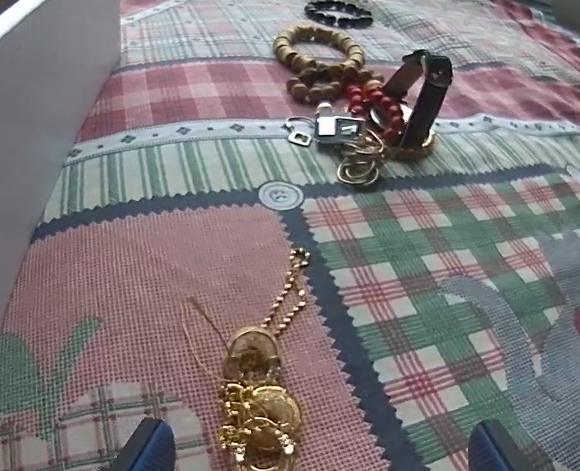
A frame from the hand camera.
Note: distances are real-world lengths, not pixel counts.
[INFO] range the spot at pixel column 519, row 272 to the spot at pixel column 330, row 69: 20 centimetres.
[INFO] farthest of the spot at pixel column 558, row 105 and the spot at pixel column 519, row 272: The spot at pixel column 558, row 105.
[INFO] deeper object, the spot at pixel column 526, row 130 vs the spot at pixel column 236, row 247: The spot at pixel column 526, row 130.
[INFO] the spot at pixel column 182, row 136 depth from viewpoint: 27 centimetres.
[INFO] distance between the spot at pixel column 558, row 105 and the spot at pixel column 442, row 309: 32 centimetres.
[INFO] closer to camera (the spot at pixel column 330, row 69 vs the spot at pixel column 442, row 309): The spot at pixel column 442, row 309.
